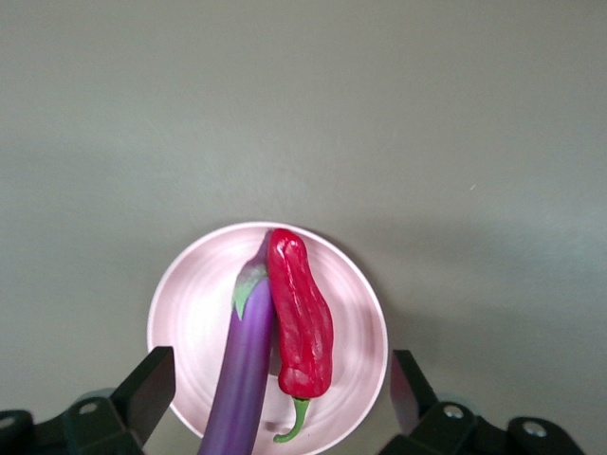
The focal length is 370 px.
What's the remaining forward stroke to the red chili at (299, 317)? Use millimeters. 111 mm
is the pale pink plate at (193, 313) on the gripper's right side no
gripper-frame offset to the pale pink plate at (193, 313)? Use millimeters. left: 90 mm; down: 24 mm; forward: 159 mm
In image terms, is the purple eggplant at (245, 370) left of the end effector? yes
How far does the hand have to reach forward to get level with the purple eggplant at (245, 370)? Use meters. 0.11 m
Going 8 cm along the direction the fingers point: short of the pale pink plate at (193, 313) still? yes
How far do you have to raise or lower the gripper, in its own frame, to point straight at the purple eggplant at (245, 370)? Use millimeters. down: 51 mm
